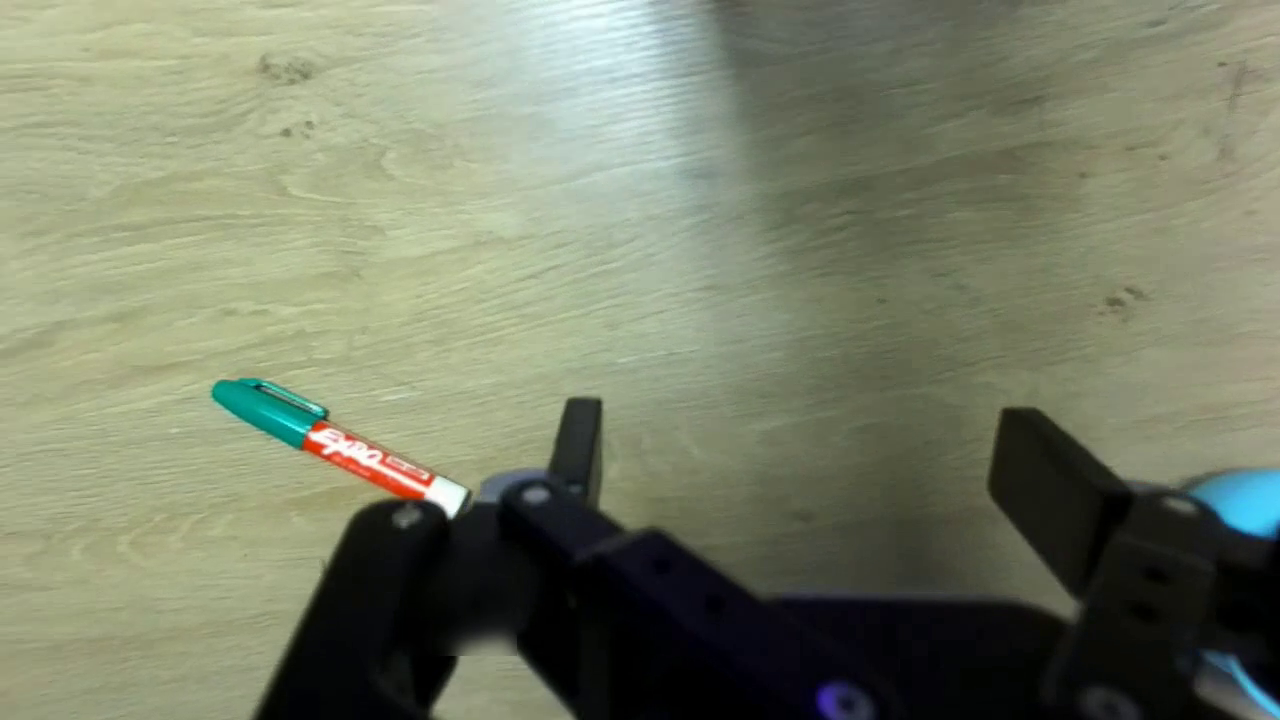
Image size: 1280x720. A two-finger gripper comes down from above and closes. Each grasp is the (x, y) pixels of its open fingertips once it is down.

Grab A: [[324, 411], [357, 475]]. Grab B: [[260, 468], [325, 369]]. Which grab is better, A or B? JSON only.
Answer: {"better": "B", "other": "finger_hits_object"}

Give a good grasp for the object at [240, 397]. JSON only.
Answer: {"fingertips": [[327, 473], [355, 412]]}

